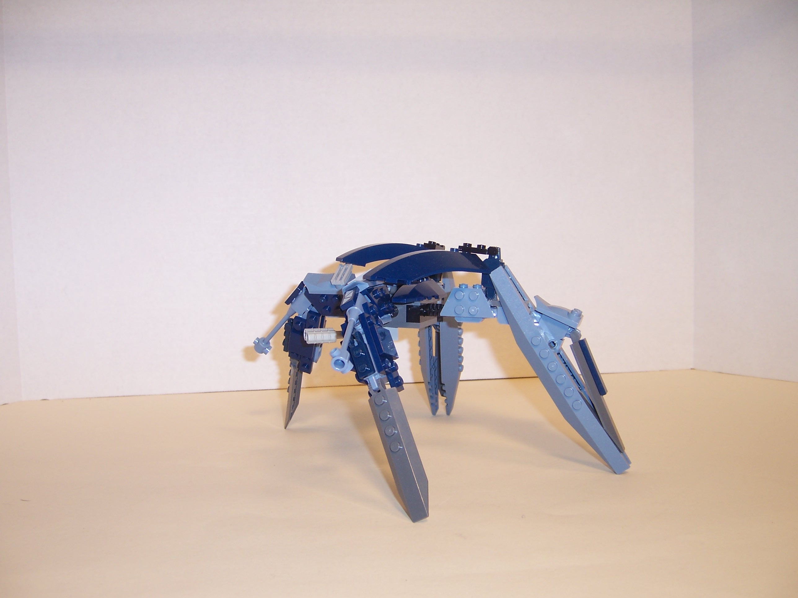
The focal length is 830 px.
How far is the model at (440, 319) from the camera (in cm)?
48.7
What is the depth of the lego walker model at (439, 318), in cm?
48.7
